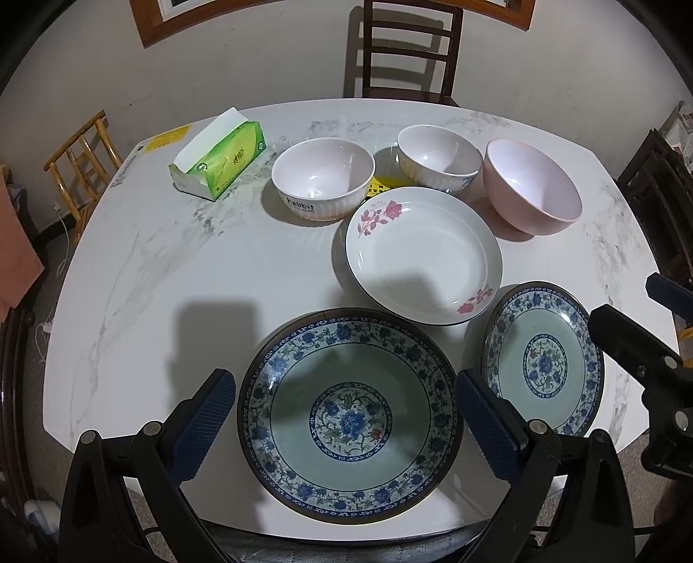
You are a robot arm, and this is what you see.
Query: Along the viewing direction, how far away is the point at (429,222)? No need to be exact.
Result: 299 millimeters or so.
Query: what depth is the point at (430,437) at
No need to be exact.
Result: The point at (430,437) sits about 202 millimeters away.
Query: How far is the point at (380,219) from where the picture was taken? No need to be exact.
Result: It's 296 millimeters away.
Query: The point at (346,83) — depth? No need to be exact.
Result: Its depth is about 835 millimeters.
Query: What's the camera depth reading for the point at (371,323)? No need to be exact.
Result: It's roughly 239 millimeters from the lens.
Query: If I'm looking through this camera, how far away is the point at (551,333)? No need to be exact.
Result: Approximately 239 millimeters.
